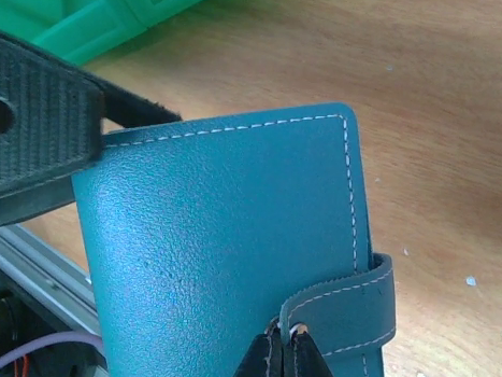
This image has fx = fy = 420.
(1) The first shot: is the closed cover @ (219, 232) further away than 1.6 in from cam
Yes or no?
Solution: Yes
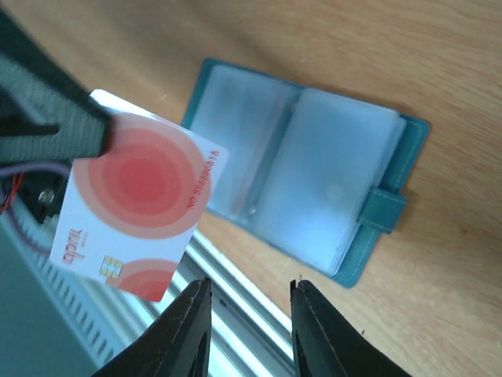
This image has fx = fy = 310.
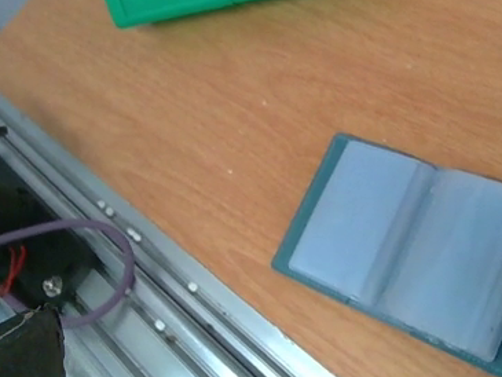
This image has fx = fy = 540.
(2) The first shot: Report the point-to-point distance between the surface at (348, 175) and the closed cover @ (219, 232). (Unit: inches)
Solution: The distance is about 1.3 in.
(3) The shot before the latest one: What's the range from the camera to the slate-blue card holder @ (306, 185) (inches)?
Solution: It's roughly 7.1 in from the lens.
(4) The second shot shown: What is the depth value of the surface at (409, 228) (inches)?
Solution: Maybe 6.7 in.
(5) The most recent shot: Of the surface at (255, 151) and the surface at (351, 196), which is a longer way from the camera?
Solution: The surface at (255, 151) is further away.
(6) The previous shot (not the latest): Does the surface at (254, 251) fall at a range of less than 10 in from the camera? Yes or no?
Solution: Yes
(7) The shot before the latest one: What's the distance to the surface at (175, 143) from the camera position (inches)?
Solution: Maybe 4.5 in.
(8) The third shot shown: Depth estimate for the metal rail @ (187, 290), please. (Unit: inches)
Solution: It's 15.5 in away.
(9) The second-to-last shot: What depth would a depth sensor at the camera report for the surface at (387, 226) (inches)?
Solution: Approximately 6.4 in.
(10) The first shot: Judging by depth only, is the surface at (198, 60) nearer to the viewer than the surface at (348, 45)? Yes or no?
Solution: No
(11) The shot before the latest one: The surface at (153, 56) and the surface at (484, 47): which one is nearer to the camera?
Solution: Going with the surface at (484, 47).
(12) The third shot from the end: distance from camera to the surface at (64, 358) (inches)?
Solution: Roughly 12.4 in.
